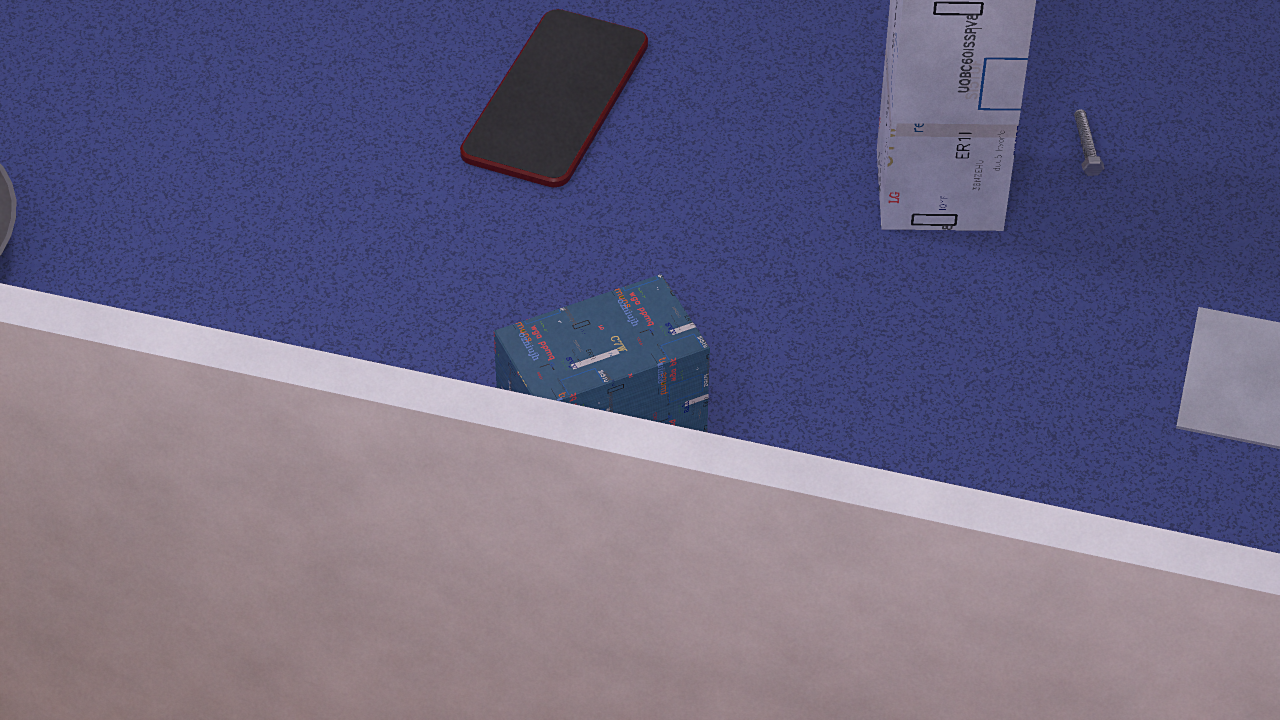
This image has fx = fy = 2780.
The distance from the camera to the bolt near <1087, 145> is 5.9 feet.
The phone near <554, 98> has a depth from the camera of 6.0 feet.
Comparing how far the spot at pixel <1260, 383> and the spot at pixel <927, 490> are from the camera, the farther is the spot at pixel <1260, 383>.
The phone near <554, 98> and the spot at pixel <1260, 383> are 1.6 feet apart.
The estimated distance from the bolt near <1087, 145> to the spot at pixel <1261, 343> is 0.6 feet.
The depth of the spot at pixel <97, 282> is 5.6 feet.
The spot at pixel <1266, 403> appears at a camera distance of 5.4 feet.
